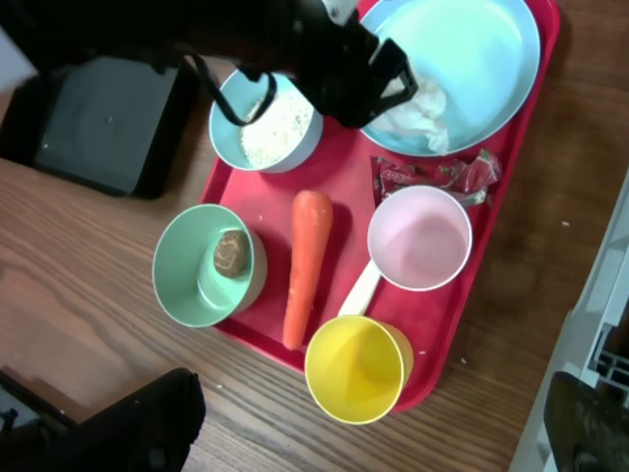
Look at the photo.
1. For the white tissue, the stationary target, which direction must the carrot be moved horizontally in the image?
right
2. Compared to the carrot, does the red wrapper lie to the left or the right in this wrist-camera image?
right
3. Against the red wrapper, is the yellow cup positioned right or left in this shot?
left
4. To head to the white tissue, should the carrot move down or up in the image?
up
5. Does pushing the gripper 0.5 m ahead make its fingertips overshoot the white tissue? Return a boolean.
true
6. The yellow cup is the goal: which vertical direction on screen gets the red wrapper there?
down
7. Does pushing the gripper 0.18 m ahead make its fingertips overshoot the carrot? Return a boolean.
false
